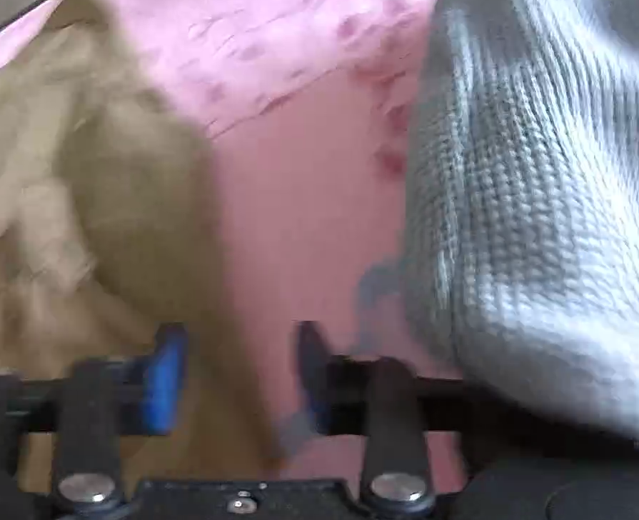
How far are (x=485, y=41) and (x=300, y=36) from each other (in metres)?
0.188

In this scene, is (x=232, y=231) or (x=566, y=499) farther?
(x=232, y=231)

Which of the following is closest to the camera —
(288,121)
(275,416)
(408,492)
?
(408,492)

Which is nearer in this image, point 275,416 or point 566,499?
point 566,499

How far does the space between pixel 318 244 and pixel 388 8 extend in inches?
5.66

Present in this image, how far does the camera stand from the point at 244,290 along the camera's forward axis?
22.8 centimetres

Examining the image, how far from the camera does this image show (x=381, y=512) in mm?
58

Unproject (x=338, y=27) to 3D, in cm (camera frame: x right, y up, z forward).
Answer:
(1.3, 12.8, 27.6)

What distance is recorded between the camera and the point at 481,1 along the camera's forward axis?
0.123m

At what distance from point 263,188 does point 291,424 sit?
0.111 meters

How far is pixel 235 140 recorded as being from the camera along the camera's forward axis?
0.875ft

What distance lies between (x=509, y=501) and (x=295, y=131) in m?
0.219

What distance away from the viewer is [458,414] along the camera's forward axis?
0.282 ft

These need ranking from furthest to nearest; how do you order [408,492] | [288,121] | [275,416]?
[288,121]
[275,416]
[408,492]

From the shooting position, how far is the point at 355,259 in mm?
217

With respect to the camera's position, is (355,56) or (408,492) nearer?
(408,492)

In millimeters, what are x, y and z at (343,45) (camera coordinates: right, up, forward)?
(15, 114, 268)

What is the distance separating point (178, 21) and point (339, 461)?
297 mm

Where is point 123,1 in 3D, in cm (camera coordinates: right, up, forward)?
(-15.3, 20.7, 37.0)

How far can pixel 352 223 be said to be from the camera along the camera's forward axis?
224 millimetres

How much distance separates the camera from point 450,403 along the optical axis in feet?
0.286

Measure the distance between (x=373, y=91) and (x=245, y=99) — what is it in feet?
0.235

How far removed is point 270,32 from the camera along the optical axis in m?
0.293
